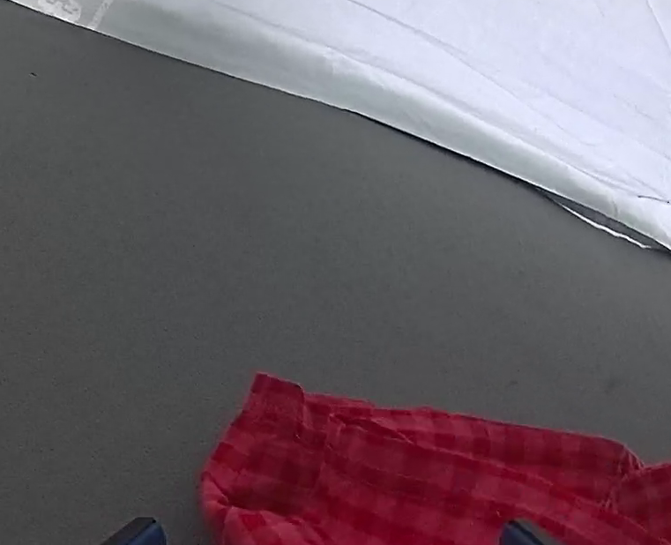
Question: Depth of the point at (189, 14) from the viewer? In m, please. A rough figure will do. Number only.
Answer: 0.40

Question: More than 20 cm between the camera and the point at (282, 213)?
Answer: yes

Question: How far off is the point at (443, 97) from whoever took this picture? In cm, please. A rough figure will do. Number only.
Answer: 45

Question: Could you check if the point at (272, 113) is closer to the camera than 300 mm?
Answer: no

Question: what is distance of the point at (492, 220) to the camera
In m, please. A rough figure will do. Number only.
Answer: 0.47

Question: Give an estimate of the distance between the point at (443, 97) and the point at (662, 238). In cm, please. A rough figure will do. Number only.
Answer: 27

